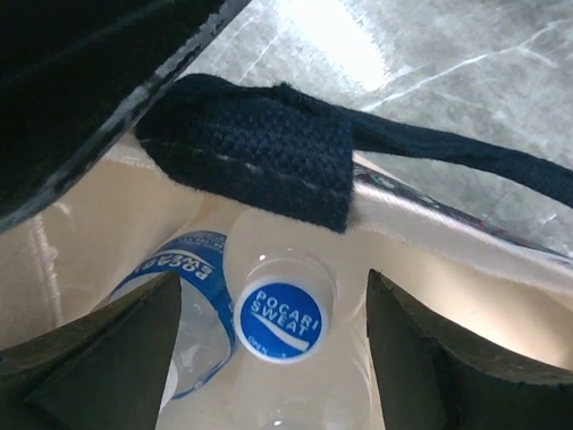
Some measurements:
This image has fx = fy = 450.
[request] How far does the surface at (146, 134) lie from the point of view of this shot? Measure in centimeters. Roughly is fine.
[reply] It's roughly 7 centimeters from the lens.
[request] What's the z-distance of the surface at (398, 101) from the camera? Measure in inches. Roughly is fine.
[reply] Around 12 inches.
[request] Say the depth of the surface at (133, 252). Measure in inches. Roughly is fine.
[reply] Close to 7 inches.
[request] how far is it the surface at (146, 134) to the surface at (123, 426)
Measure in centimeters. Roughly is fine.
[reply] Roughly 7 centimeters in a straight line.
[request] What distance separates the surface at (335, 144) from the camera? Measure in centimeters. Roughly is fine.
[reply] 7 centimeters or so.
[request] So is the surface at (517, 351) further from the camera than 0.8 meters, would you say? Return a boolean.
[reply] False
